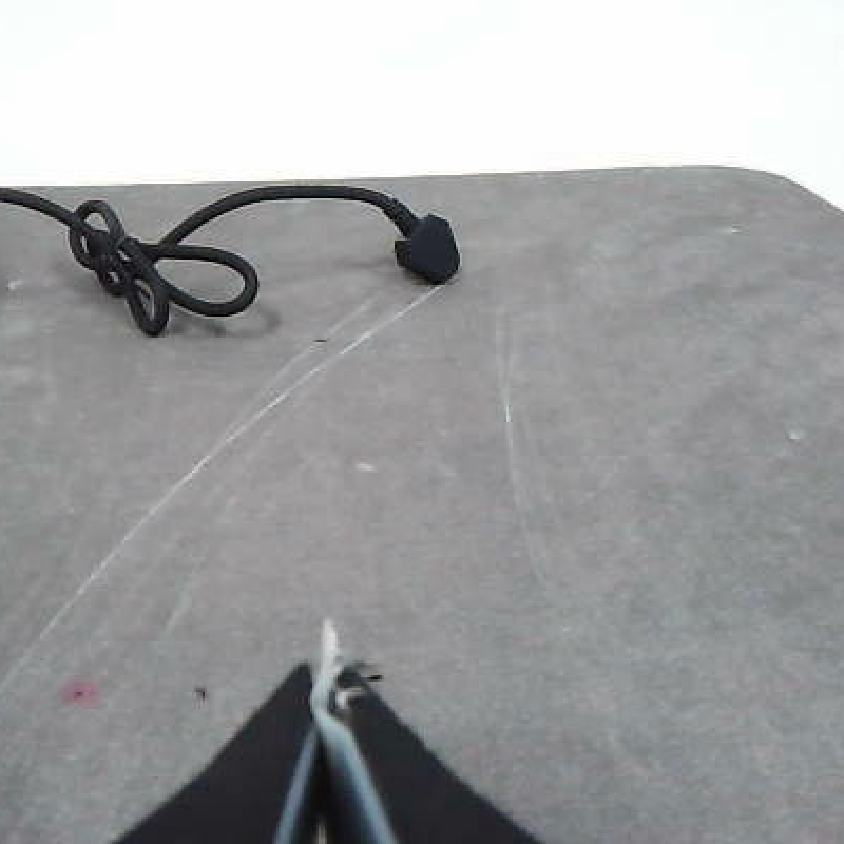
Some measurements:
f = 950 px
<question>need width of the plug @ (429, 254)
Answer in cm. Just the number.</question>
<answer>3.6</answer>
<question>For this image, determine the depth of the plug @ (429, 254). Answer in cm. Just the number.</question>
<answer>53.7</answer>
